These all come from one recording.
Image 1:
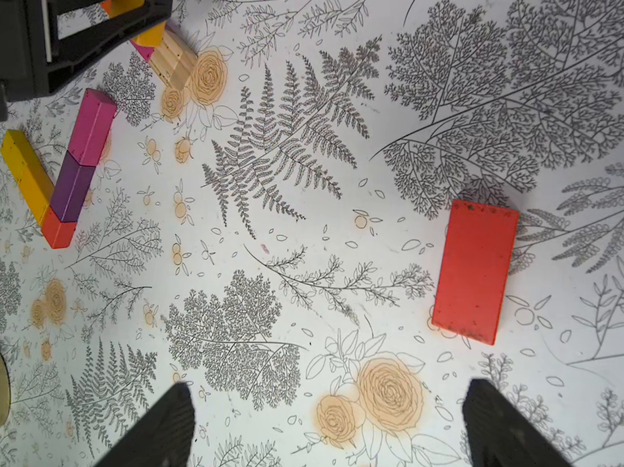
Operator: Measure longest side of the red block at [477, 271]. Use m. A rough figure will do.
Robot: 0.06 metres
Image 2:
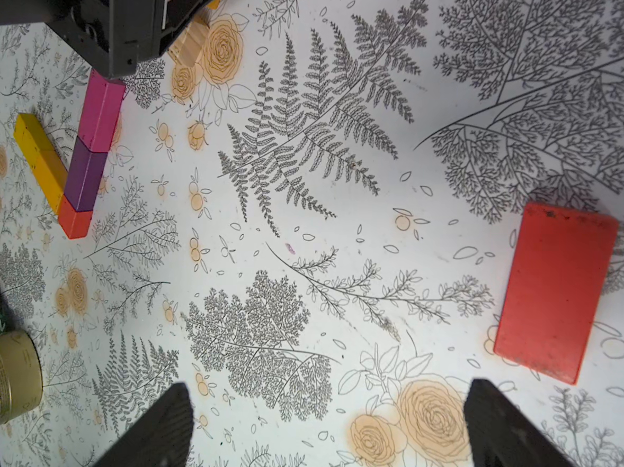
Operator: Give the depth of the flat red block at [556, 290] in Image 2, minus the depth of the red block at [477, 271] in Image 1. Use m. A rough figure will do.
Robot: -0.03 metres
